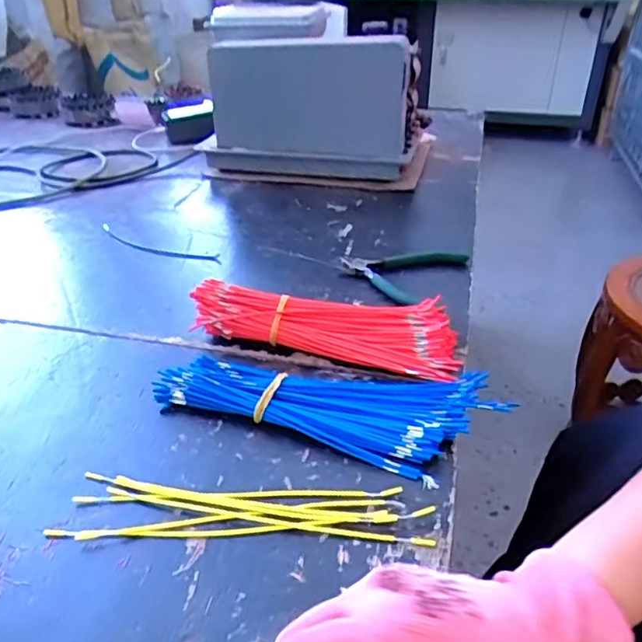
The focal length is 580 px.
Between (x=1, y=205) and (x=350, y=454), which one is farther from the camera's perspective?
(x=1, y=205)

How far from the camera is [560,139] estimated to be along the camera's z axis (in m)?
2.294

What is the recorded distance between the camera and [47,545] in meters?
0.387

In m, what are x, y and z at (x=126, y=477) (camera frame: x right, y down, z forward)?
(-0.143, 0.115, 0.431)

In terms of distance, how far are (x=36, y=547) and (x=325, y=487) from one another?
0.195 meters

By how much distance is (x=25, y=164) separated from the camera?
1011 millimetres

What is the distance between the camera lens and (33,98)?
1.271m

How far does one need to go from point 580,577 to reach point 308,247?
0.536 m

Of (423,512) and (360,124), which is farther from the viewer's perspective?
(360,124)

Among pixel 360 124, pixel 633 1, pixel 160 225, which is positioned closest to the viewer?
pixel 160 225

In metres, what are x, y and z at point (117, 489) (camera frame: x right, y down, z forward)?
(-0.146, 0.121, 0.422)

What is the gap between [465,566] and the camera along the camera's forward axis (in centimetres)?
97.1

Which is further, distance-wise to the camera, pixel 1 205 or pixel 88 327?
pixel 1 205

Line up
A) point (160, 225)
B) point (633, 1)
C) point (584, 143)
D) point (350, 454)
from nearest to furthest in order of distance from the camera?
point (350, 454) → point (160, 225) → point (633, 1) → point (584, 143)

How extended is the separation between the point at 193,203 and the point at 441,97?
2100 millimetres

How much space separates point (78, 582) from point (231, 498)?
0.106 metres

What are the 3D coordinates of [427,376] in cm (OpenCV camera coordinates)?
(9.2, 4.8, 50.2)

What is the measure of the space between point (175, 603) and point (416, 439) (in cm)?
19.6

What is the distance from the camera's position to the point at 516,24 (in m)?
2.114

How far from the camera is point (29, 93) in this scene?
1.275 m

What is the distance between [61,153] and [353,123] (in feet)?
1.786

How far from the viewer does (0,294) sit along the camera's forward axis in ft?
2.115

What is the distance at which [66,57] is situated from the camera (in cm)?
198.4
